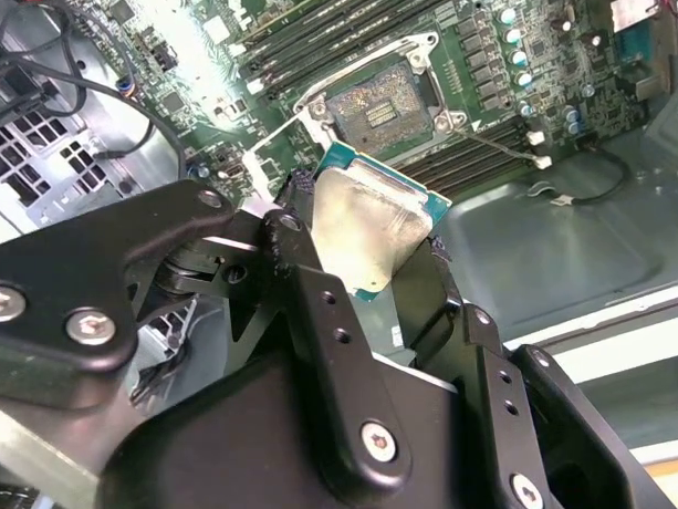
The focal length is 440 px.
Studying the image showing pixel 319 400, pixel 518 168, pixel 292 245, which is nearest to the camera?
pixel 319 400

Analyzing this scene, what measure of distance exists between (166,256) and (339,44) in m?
0.23

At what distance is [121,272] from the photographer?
71 millimetres

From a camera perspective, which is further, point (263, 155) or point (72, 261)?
point (263, 155)

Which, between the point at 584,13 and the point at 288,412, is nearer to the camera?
the point at 288,412

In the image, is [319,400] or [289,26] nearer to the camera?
[319,400]

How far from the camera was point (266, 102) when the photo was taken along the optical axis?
11.62 inches

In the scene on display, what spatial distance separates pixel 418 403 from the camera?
83 millimetres

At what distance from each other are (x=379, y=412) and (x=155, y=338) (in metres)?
0.29

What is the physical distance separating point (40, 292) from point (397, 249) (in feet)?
0.36

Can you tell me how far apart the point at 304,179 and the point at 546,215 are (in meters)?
0.21

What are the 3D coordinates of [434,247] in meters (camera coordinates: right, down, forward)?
(0.032, -0.002, 0.148)

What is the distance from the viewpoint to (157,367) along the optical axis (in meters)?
0.34

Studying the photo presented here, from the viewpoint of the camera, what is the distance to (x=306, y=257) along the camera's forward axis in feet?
0.33

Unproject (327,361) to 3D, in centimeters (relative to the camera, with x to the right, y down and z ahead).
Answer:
(-0.2, 1.7, 7.1)

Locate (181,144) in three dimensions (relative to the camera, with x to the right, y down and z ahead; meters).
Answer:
(-0.113, -0.079, 0.313)

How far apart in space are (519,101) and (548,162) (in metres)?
0.05

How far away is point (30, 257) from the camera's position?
64 millimetres

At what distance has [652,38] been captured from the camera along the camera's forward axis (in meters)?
0.26

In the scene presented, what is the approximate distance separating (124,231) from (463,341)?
0.08 m

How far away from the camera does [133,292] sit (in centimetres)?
8.3

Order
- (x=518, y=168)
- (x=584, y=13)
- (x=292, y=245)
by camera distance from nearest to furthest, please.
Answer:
(x=292, y=245) → (x=584, y=13) → (x=518, y=168)

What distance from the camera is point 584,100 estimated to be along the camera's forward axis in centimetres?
29.3
